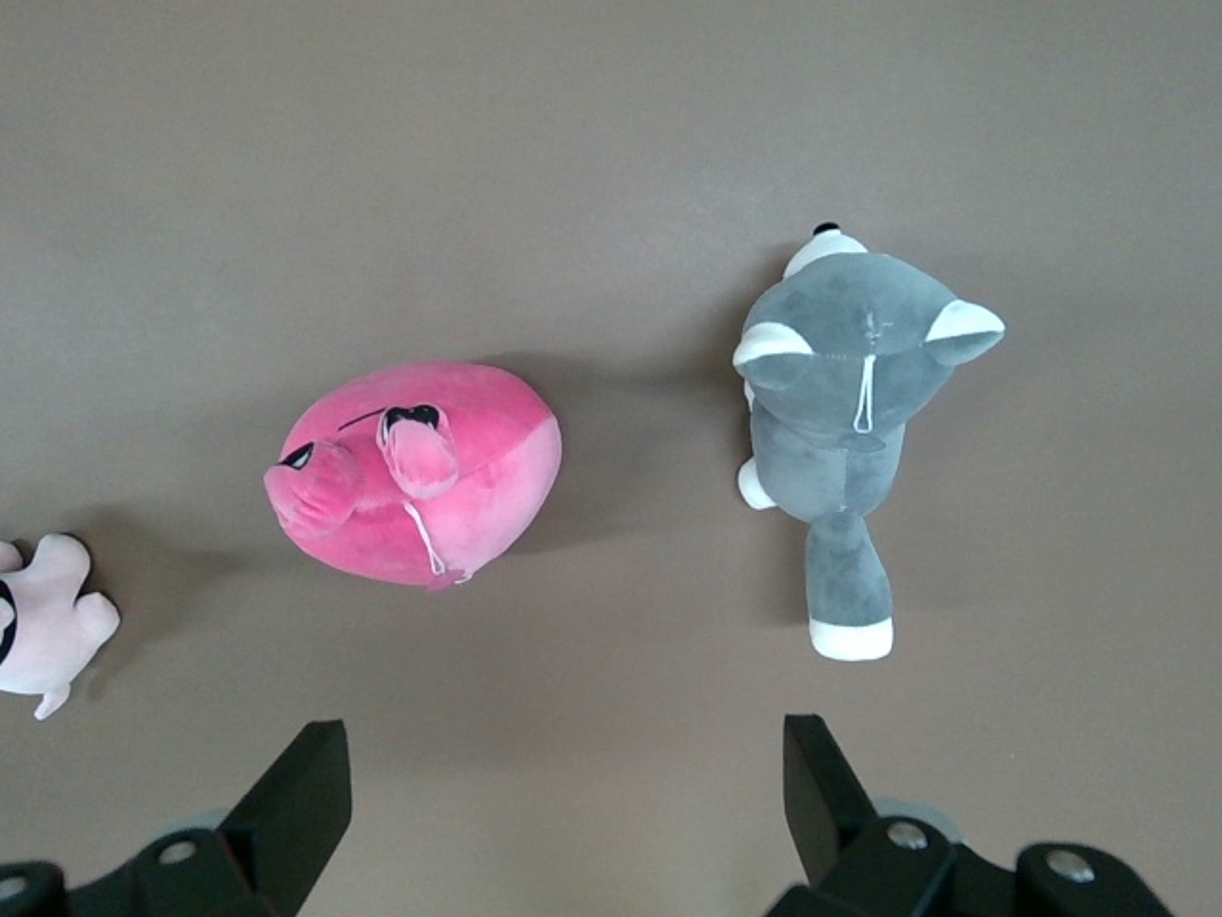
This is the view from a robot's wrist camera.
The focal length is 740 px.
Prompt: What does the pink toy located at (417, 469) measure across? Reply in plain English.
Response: I'd estimate 166mm.

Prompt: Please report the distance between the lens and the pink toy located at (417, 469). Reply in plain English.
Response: About 371mm from the camera.

